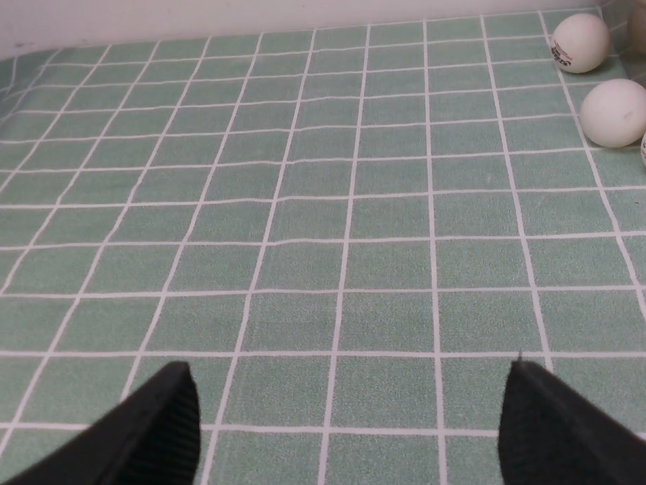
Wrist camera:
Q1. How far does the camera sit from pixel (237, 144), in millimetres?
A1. Depth: 447mm.

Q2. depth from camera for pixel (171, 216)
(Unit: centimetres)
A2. The camera is 39.6cm from pixel (171, 216).

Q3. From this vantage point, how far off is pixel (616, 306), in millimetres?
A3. It's roughly 293mm from the lens.

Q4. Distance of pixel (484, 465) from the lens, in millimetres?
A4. The camera is 244mm from pixel (484, 465).

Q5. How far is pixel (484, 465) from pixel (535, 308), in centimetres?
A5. They're about 8.8cm apart.

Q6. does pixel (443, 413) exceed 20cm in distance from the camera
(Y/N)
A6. Y

